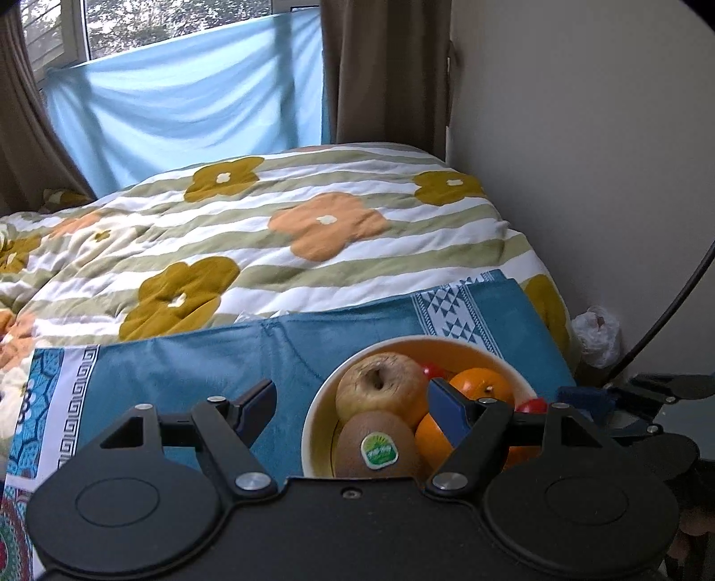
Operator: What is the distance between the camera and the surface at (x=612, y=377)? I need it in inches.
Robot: 20.3 in.
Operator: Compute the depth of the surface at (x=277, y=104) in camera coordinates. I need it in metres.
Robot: 1.251 m.
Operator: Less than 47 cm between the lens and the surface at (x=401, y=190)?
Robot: No.
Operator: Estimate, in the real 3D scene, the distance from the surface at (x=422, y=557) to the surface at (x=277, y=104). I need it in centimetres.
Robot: 157.8 cm.
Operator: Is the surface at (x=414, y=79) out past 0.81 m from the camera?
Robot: Yes.
